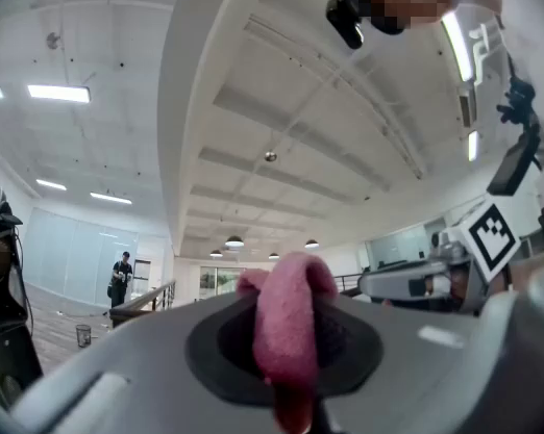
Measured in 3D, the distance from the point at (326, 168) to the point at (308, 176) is 54 centimetres.
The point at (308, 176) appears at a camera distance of 413 centimetres.
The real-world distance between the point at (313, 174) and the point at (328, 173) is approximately 43 centimetres.
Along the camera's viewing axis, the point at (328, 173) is 399 centimetres out.
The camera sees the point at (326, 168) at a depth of 380 centimetres.
